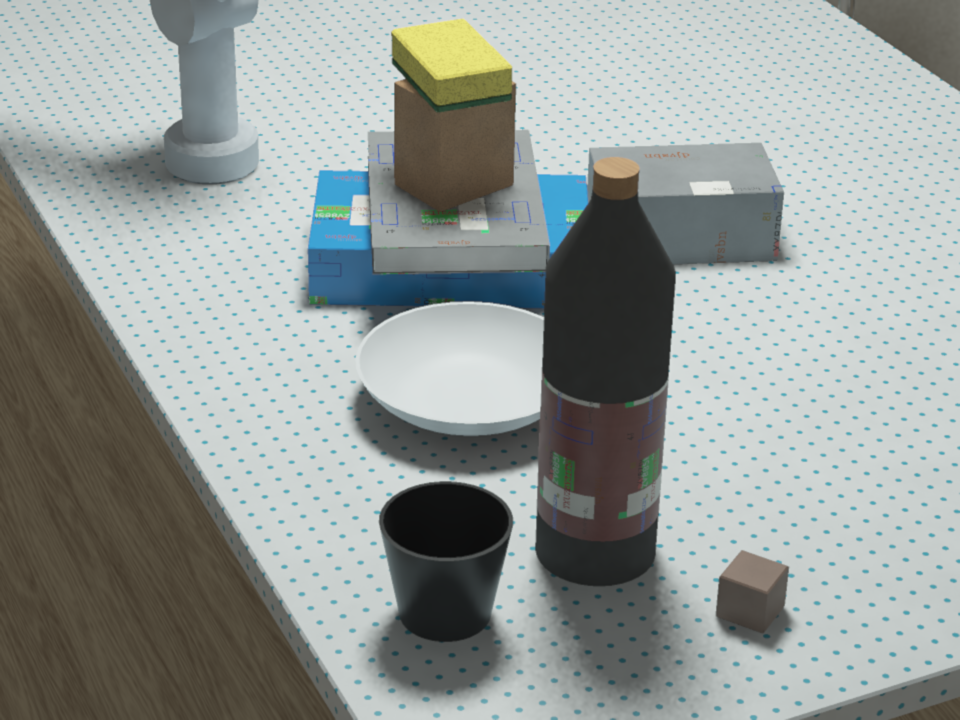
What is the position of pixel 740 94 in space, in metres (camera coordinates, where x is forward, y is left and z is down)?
(2.295, -0.265, -0.270)

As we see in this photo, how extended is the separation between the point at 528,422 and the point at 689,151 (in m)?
0.409

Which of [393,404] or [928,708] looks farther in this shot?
[928,708]

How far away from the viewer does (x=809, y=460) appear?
5.707 feet

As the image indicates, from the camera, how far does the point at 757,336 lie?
1894mm

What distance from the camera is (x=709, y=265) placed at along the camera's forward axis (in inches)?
78.55

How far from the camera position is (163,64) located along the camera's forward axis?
2332 millimetres

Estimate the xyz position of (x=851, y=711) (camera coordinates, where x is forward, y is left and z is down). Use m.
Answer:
(1.506, -0.248, 0.235)

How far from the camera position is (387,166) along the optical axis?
1970mm

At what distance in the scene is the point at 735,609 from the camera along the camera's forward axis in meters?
1.560

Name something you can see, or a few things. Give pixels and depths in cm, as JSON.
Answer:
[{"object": "box", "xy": [707, 199], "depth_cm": 196.3}]

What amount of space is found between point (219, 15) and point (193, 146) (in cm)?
13.5

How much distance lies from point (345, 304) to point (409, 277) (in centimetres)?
6.1

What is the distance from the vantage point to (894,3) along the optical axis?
13.393 feet

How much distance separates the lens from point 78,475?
3.339 metres

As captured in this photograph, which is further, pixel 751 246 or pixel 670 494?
pixel 751 246

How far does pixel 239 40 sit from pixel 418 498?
0.953 m

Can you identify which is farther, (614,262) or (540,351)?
(540,351)
